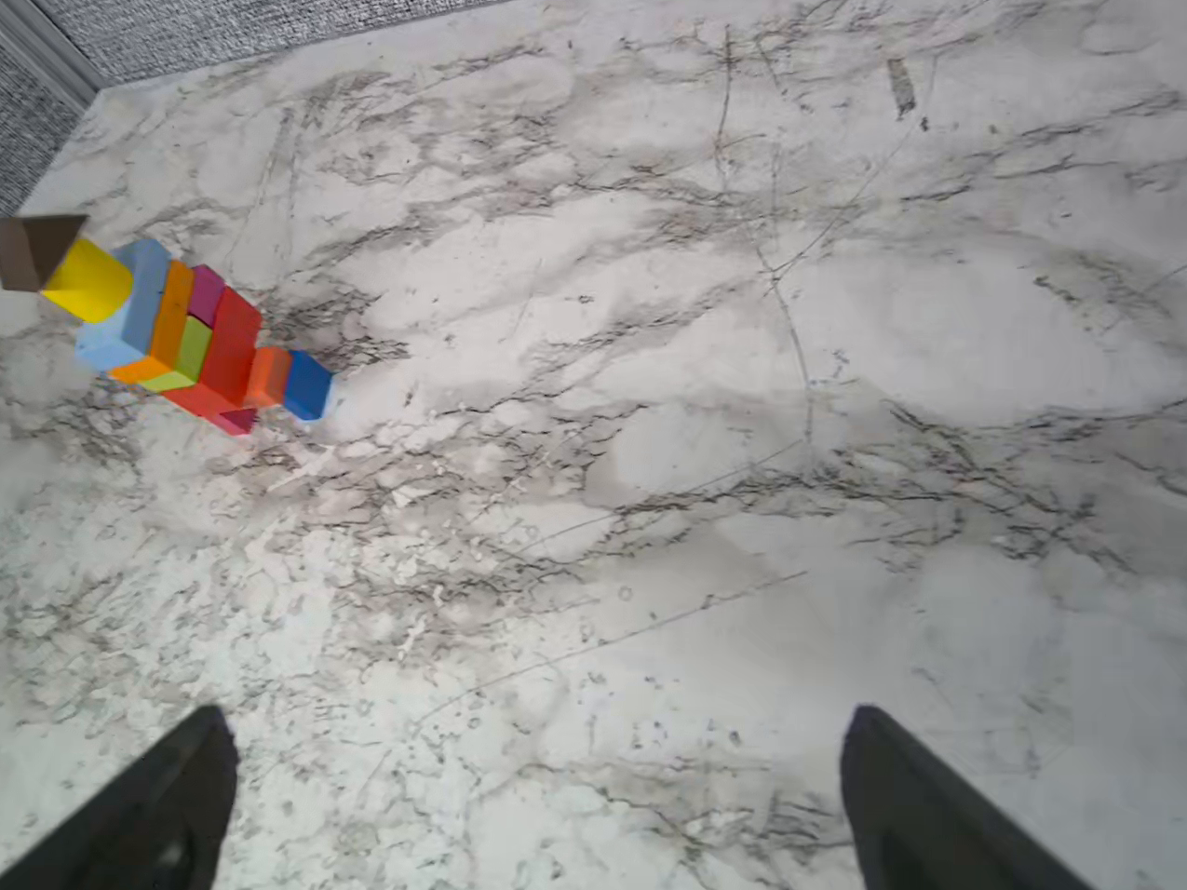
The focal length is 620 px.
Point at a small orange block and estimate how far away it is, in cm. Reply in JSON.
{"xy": [178, 288], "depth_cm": 32.1}
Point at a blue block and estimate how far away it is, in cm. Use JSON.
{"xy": [110, 343], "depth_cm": 28.5}
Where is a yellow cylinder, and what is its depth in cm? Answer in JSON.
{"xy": [91, 280], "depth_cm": 28.0}
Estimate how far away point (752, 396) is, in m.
0.296
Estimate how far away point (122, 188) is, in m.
0.600
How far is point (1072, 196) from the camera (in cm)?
28.7
